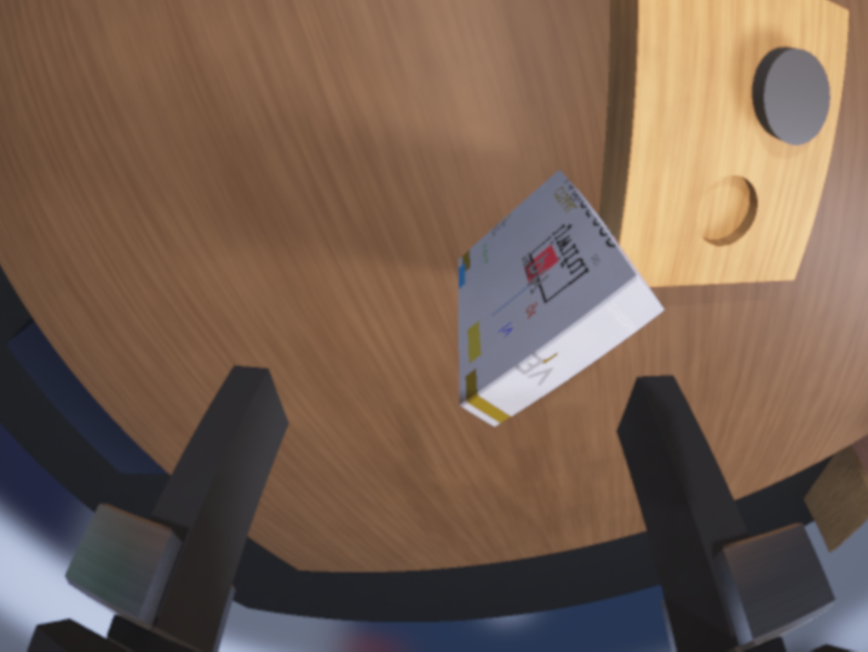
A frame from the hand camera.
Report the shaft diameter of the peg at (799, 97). 4.8 cm.
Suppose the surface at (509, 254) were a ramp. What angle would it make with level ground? 90°.
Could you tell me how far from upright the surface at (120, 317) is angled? 90°.
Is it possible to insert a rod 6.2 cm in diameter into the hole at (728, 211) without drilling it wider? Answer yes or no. No.
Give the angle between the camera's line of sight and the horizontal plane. 52°.
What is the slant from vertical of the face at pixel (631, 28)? 1°.
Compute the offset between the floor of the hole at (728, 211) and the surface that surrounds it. 0.8 cm.
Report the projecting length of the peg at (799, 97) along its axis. 1.0 cm.
